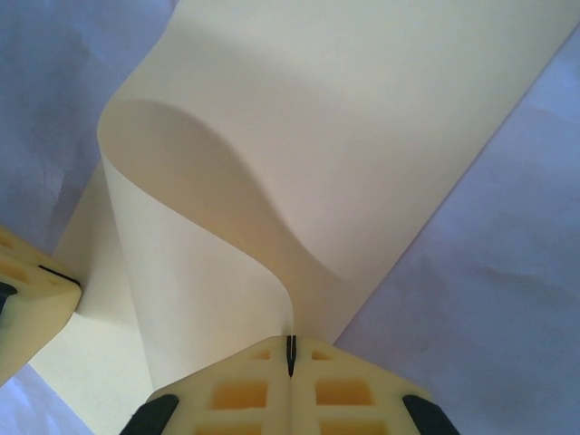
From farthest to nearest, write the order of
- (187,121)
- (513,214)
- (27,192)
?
(27,192) > (187,121) > (513,214)

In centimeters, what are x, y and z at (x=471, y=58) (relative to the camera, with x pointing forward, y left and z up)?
(8.5, -4.4, 3.9)

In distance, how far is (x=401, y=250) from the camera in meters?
0.09

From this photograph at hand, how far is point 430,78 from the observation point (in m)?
0.09

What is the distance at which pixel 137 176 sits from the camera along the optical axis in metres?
0.11

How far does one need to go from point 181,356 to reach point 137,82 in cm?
8.8

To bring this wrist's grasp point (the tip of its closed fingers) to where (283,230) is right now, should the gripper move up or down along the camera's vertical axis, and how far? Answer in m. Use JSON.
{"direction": "up", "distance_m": 0.033}

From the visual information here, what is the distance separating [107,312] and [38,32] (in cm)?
9.8

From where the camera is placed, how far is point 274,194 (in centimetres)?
10.1

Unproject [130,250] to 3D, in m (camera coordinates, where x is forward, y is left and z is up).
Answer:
(0.116, 0.052, -0.009)

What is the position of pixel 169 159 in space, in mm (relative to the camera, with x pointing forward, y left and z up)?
(109, 37, 19)

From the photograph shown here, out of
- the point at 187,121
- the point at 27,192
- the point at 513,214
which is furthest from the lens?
the point at 27,192

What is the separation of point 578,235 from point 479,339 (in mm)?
34

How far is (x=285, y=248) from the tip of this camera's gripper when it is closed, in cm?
2.9

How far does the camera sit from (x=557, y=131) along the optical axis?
0.08 m

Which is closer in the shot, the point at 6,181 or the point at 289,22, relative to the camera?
the point at 289,22

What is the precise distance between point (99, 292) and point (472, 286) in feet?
0.38

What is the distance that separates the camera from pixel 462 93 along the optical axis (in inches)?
3.40

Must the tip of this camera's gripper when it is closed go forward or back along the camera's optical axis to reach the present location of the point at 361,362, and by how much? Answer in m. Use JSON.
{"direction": "back", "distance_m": 0.018}

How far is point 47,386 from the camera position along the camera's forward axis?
0.439ft

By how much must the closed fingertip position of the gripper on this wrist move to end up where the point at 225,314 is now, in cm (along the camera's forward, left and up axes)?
(1.5, 2.0, 0.7)

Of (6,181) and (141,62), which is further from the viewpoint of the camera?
(6,181)

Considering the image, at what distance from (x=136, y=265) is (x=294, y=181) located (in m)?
0.06

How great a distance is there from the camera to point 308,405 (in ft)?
0.20

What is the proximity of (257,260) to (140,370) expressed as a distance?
2.33 inches

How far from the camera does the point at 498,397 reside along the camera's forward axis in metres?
0.09
